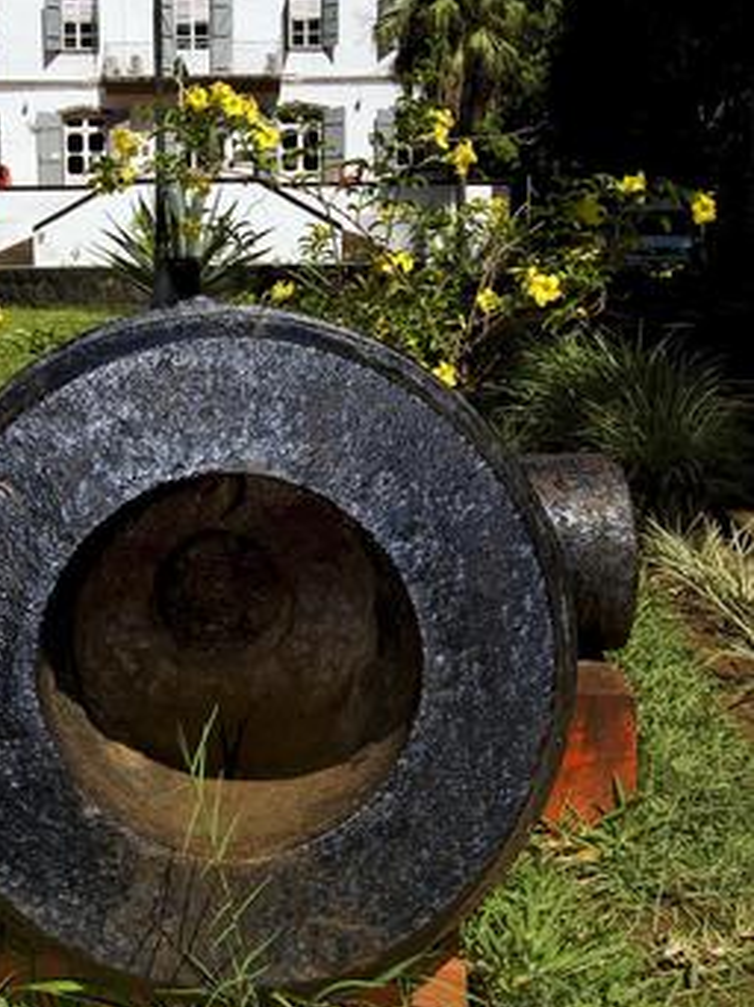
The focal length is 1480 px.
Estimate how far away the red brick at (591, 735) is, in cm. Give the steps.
Edges: (615, 664), (576, 824)
Actual span ≈ 35.7 cm
Span in pixels = √((615 − 576)² + (824 − 664)²) = 165 px
Distance from the camera = focal length × actual span ÷ span in pixels = 1480 × 35.7 ÷ 165 = 320.2 cm
